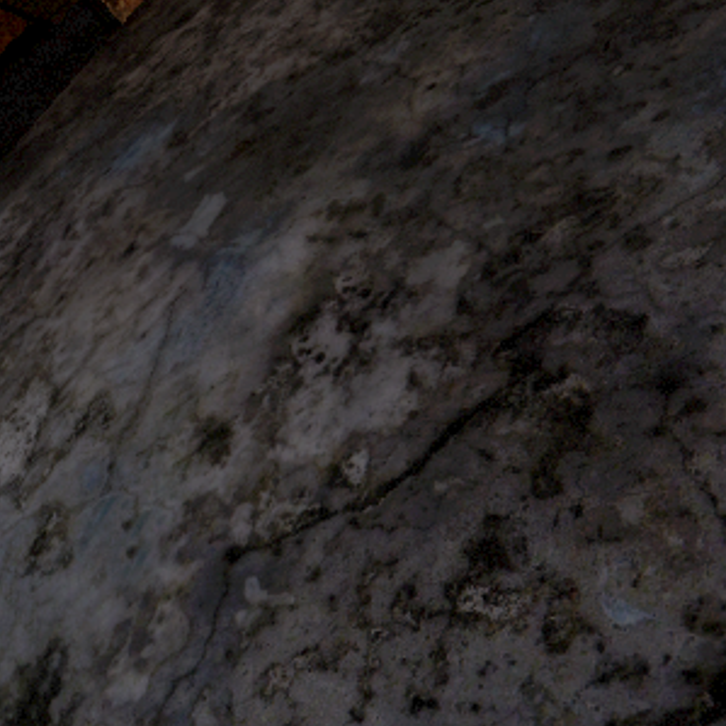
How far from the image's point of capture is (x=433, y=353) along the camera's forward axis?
240 cm

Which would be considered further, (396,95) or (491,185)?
(396,95)

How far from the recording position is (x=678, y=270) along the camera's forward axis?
2.10 m

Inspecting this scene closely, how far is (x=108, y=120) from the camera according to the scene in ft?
20.9

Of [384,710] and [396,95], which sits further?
[396,95]

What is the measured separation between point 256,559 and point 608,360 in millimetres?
1097

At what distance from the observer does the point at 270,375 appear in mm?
2785

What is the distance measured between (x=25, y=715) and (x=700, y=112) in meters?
2.74

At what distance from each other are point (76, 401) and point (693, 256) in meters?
2.62

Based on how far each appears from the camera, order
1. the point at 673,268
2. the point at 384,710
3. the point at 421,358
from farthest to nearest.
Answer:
the point at 421,358
the point at 673,268
the point at 384,710

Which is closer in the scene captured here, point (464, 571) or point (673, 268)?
point (464, 571)

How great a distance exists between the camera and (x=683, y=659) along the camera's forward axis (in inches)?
62.5

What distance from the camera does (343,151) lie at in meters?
3.49

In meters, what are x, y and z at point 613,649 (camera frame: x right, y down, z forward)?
(0.45, 0.53, 1.66)

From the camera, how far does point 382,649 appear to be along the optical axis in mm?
1914

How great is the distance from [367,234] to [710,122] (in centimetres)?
116

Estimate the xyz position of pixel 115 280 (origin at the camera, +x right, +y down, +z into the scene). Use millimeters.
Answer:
(-1384, -464, 4121)

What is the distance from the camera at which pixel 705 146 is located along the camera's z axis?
2.29 metres

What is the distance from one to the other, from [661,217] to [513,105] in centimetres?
94

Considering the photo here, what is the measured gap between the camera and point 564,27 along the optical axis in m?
3.06

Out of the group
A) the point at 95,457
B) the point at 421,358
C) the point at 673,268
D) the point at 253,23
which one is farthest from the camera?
the point at 253,23

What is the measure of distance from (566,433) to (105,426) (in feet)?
6.57

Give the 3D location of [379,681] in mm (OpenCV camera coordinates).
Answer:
(18, 703, 1871)
